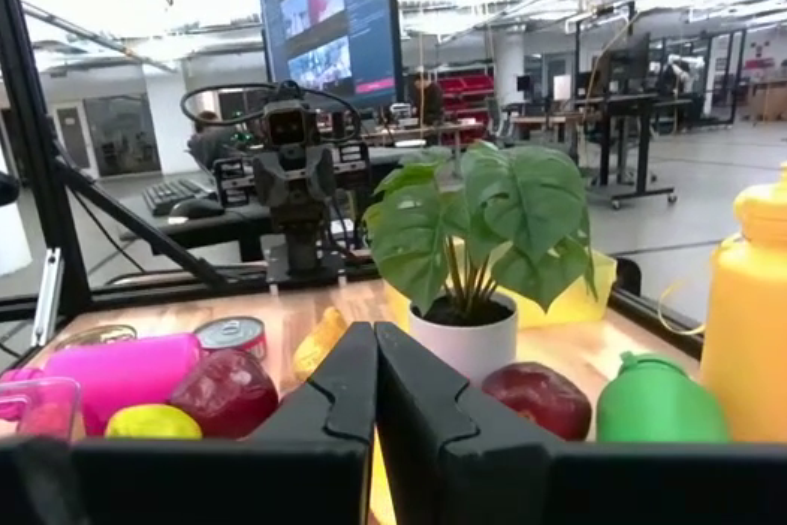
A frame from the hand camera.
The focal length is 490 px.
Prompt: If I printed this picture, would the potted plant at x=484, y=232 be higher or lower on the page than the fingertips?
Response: Higher

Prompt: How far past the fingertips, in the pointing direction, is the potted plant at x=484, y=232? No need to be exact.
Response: 21 cm

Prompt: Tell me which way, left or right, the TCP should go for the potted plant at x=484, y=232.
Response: Right

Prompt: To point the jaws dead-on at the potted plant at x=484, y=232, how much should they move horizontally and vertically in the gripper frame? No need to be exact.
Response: Right 9 cm; down 4 cm

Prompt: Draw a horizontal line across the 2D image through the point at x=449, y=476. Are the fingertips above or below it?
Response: Above

